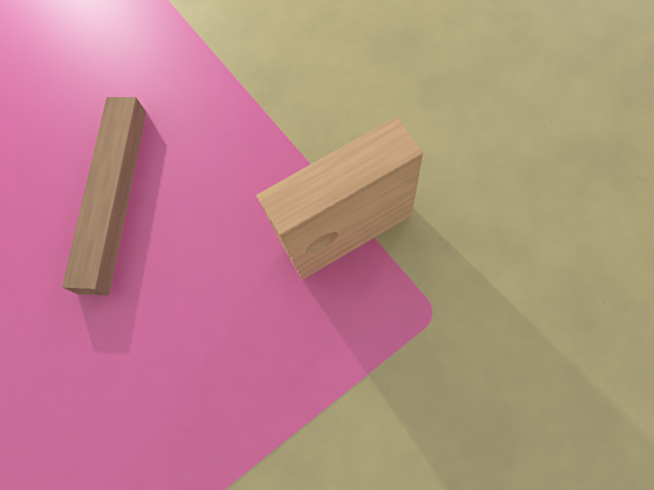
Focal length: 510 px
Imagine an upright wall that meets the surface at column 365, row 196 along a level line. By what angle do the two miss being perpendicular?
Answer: About 90 degrees
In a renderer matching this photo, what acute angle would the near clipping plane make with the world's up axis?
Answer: About 70 degrees
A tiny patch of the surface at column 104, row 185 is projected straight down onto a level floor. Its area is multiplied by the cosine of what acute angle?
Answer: About 0 degrees
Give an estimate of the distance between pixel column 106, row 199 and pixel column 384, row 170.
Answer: About 20.0 cm
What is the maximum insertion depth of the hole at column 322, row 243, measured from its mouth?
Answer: About 0.4 cm
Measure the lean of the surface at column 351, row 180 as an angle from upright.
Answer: About 90 degrees
